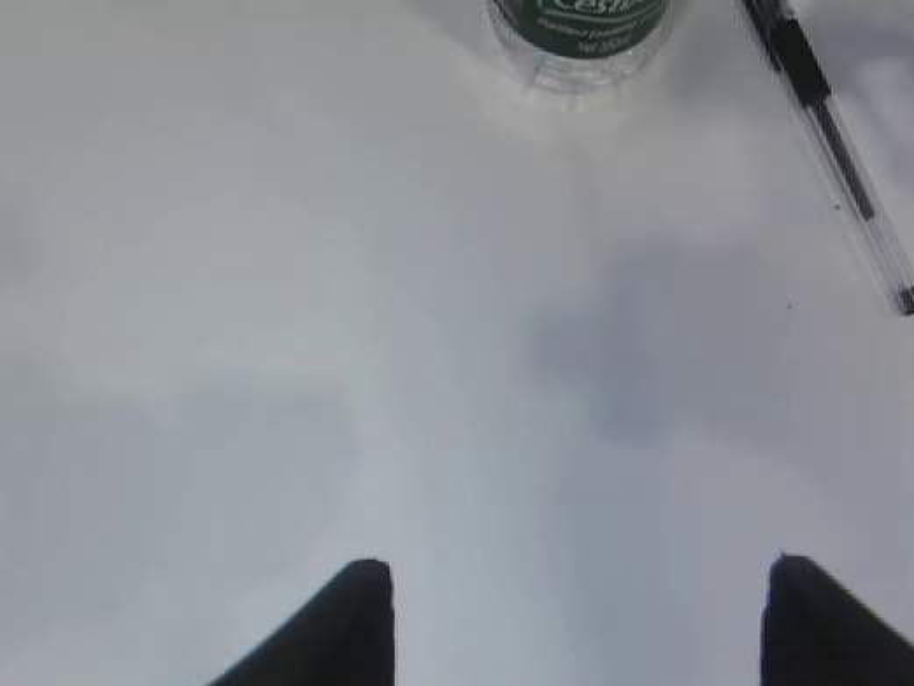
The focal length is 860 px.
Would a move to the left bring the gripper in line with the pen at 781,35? no
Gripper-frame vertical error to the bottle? 8 centimetres up
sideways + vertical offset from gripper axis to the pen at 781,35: 7 centimetres right, then 8 centimetres up
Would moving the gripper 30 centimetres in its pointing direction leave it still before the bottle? no
